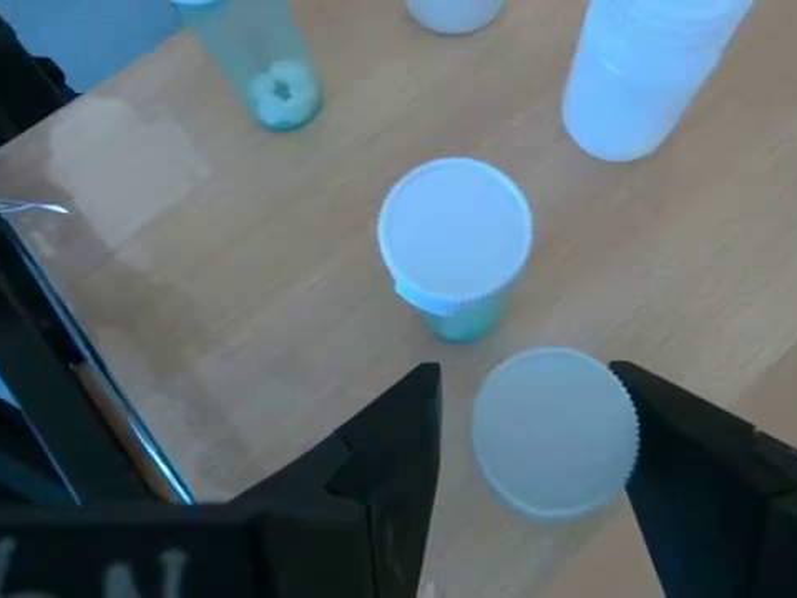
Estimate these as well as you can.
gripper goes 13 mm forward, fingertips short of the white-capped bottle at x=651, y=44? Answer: Yes
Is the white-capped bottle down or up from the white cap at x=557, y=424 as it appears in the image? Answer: Up
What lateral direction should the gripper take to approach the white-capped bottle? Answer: Right
